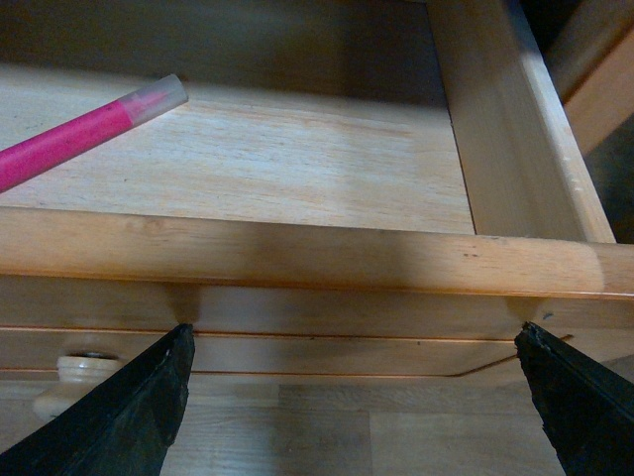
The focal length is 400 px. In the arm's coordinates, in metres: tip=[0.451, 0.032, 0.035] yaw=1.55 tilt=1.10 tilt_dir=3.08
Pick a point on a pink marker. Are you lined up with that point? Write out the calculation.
Pink marker: pixel (80, 134)
Where the gripper would land, going straight down: (348, 331)
Offset right in the image ≈ -0.125 m
Offset up in the image ≈ 0.116 m
Image right, in the arm's axes = (cos(yaw), sin(yaw)) = (cos(1.55), sin(1.55)) = (0.021, 1.000)
Image up, in the arm's axes = (-sin(yaw), cos(yaw)) = (-1.000, 0.021)
Move = offset right × image right + offset up × image up = -0.125 × (0.021, 1.000) + 0.116 × (-1.000, 0.021) = (-0.119, -0.123) m
Goal = tip + move = (0.451, 0.032) + (-0.119, -0.123) = (0.332, -0.091) m
Length of the move = √((-0.119)² + (-0.123)²) = 0.171 m
Lined up (within 0.02 m)? 0.171 ≥ 0.02, so no
